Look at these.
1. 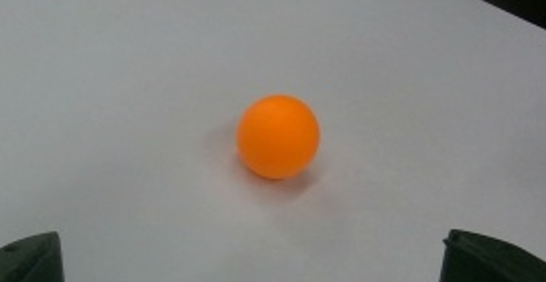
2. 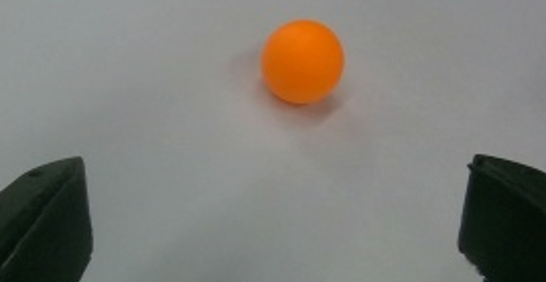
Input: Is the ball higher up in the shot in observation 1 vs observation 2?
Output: no
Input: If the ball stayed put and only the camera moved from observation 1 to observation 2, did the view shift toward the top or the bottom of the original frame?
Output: the bottom
